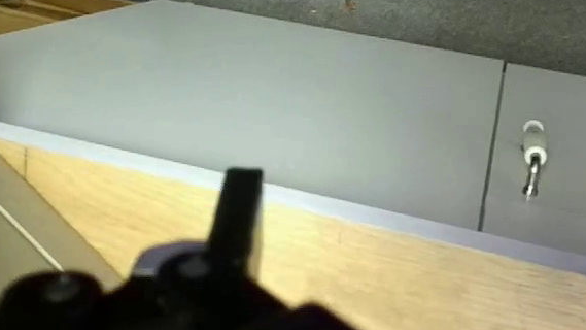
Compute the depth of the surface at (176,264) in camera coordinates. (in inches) Approximately 4.7 in.
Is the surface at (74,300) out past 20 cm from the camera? No.
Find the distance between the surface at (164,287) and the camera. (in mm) Approximately 115 mm.
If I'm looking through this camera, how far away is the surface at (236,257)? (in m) Approximately 0.126 m.
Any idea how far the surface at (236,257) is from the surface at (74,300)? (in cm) Approximately 2.8 cm.
